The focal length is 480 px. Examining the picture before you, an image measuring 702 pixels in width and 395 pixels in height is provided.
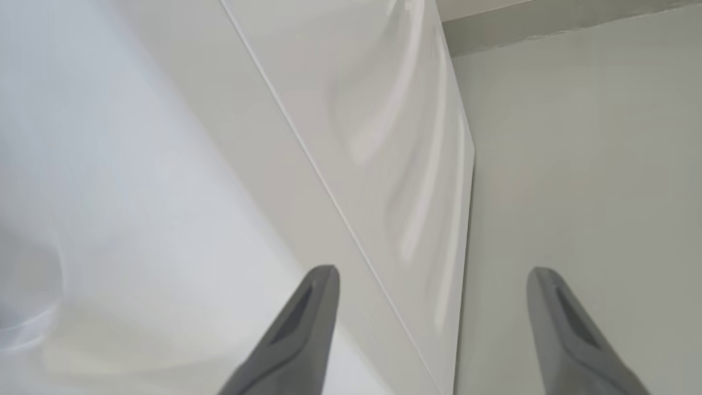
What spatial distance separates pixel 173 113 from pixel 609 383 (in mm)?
160

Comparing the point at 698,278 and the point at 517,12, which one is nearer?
the point at 698,278

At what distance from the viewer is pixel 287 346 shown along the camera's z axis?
0.272ft

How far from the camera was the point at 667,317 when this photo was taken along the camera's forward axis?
0.402m

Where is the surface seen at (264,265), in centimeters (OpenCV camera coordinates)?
(-4.0, 3.1, 22.5)

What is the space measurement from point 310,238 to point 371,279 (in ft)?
0.238

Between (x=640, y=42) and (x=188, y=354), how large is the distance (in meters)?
0.854

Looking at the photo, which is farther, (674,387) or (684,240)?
(684,240)

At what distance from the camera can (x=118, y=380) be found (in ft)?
1.176

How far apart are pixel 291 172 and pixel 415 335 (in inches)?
7.25

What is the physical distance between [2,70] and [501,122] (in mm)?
675

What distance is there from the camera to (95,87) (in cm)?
17.7

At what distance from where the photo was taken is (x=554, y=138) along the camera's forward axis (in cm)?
67.2

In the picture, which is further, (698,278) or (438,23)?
(438,23)

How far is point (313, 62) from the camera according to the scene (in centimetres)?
26.5

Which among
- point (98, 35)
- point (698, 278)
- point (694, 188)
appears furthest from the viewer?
point (694, 188)

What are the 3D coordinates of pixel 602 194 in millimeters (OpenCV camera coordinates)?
(308, -6, 555)

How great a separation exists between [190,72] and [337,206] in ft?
0.357

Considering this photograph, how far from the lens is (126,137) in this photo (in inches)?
7.45

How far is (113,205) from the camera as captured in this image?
218 millimetres

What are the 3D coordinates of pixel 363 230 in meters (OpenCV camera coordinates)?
(0.007, 0.020, 0.292)

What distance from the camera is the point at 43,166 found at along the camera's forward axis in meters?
0.212

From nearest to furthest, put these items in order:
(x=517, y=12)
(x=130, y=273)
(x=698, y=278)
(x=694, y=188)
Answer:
(x=130, y=273)
(x=698, y=278)
(x=694, y=188)
(x=517, y=12)
